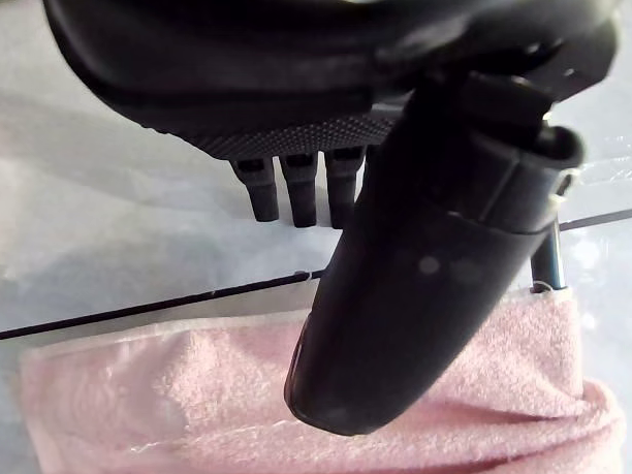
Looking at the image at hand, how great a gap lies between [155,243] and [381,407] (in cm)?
18.8

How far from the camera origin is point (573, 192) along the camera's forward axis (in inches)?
9.15

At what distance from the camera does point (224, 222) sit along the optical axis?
206 mm

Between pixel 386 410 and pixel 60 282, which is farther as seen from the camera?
pixel 60 282

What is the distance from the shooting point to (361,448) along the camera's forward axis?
0.439 feet

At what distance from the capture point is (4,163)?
0.697 feet

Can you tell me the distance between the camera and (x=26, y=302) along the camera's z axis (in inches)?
7.98

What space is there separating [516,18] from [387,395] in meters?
0.062

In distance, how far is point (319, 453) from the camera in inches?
5.31

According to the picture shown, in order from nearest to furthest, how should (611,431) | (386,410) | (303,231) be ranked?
(386,410) → (611,431) → (303,231)

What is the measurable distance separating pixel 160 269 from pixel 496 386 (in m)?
0.196

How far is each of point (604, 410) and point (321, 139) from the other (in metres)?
0.161

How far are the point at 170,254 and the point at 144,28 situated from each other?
0.591ft

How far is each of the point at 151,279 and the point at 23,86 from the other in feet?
0.508

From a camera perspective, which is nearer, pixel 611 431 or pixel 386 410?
pixel 386 410

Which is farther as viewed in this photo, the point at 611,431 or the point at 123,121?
the point at 123,121

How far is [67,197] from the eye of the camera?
8.28 inches

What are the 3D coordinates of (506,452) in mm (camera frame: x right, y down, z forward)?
(82, 92, 128)

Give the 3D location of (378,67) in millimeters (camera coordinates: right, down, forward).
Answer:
(10, -26, 49)

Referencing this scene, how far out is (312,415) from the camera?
0.226ft

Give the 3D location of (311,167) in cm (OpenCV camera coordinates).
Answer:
(-0.2, -2.9, 13.1)

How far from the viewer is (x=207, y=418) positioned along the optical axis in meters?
0.139

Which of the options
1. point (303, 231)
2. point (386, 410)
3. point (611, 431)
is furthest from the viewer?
point (303, 231)
